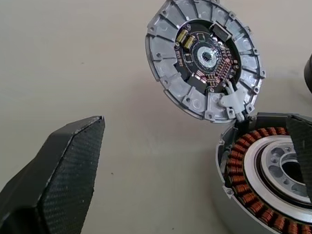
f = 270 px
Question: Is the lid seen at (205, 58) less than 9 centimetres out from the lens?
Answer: no

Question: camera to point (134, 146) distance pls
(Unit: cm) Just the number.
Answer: 17.2

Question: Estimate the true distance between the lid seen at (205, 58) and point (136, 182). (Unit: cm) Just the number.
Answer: 8.2

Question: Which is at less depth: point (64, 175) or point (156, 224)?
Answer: point (64, 175)

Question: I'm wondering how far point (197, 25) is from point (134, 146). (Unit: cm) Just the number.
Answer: 8.4

